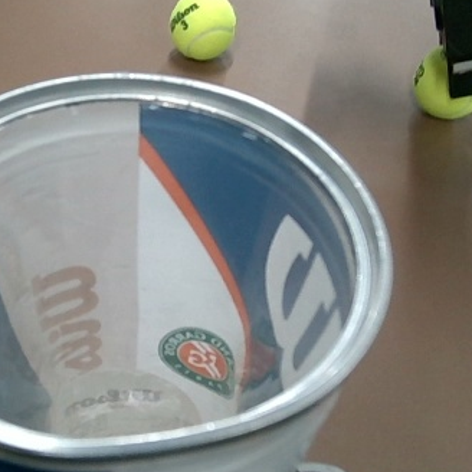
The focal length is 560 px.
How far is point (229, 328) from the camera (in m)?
0.141
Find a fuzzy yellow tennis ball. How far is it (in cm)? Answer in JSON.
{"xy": [202, 25], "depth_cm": 54.1}
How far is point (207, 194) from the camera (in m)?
0.121
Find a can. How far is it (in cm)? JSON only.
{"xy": [128, 271], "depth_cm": 14.0}
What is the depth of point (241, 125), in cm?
11.1
